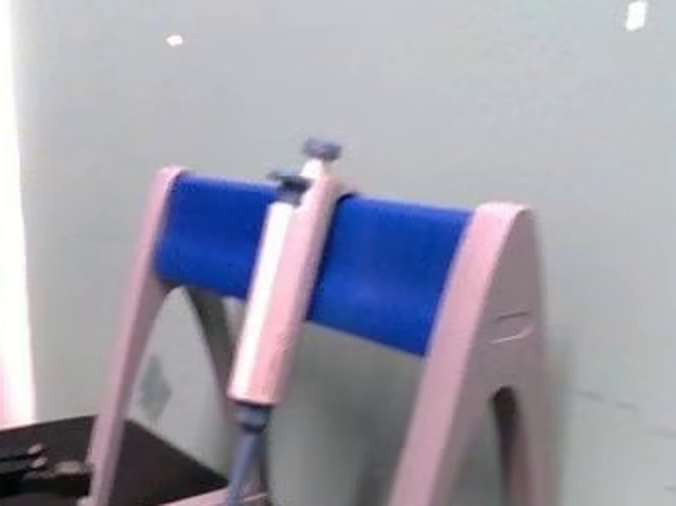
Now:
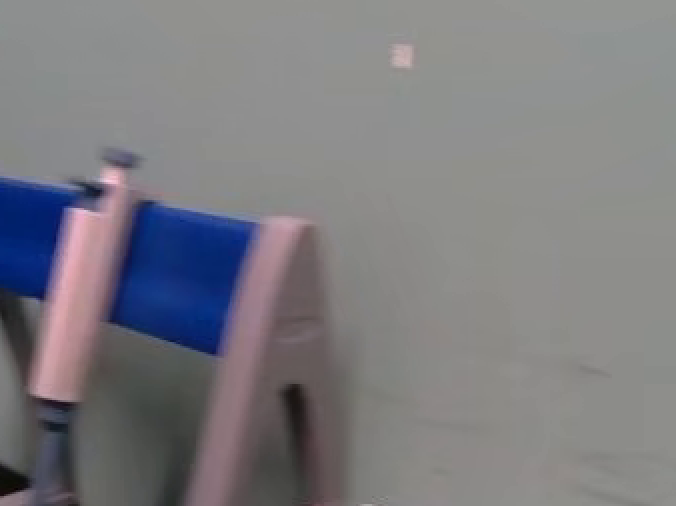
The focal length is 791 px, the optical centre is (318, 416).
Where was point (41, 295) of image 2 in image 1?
[242, 294]
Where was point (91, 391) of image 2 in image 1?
[288, 392]
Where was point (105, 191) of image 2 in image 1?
[304, 185]
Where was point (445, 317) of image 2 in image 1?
out of view
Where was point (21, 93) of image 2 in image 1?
[223, 95]
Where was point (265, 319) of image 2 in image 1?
[475, 315]
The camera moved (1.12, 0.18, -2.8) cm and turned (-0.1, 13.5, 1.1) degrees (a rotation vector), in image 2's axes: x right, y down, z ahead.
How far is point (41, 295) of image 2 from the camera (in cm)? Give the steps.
Same point in image 1: (242, 294)
Lens distortion: small
With the camera's turn undone = (242, 294) rotated by (0.1, -13.5, -1.1) degrees = (43, 289)
Parallax in y = 289 − 295 = -6 px, too small to triangulate
Depth ≈ 47.3 cm
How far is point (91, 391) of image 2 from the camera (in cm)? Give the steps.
Same point in image 1: (288, 392)
Lens distortion: small
With the camera's turn undone = (288, 392) rotated by (0.1, -13.5, -1.1) degrees = (96, 392)
Parallax in x = 96 − 91 = 5 px, too small to triangulate
Depth ≈ 64.1 cm
